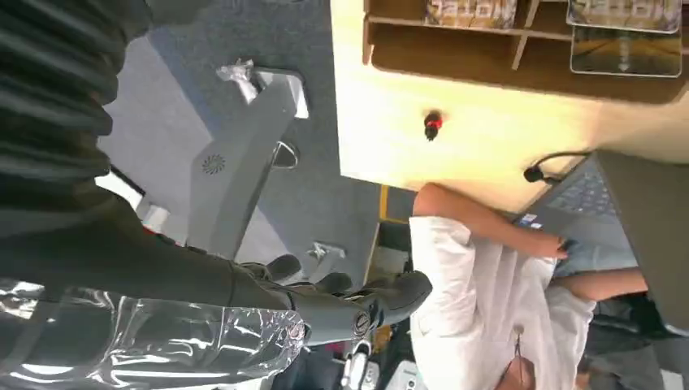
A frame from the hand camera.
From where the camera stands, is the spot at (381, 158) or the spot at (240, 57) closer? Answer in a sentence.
Looking at the spot at (381, 158) and the spot at (240, 57), what sits nearer the lens is the spot at (381, 158).
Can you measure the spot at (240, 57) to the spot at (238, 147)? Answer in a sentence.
The vector from the spot at (240, 57) to the spot at (238, 147) has a length of 1.3 feet.
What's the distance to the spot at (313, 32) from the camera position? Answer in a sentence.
The z-distance from the camera to the spot at (313, 32) is 4.3 feet.
